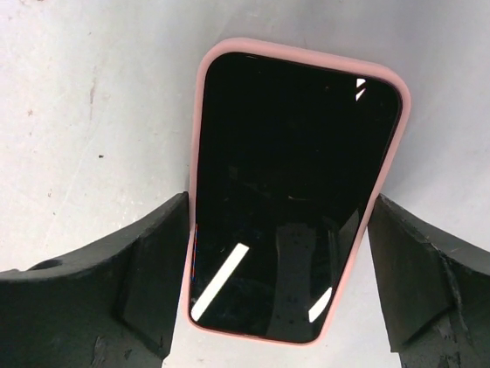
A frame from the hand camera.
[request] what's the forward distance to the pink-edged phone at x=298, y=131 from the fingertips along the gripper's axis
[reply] 6 mm
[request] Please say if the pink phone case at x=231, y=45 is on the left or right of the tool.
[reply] Left
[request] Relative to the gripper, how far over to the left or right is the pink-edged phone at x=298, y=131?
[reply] 7 mm to the right
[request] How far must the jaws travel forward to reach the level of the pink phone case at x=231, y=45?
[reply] 24 mm
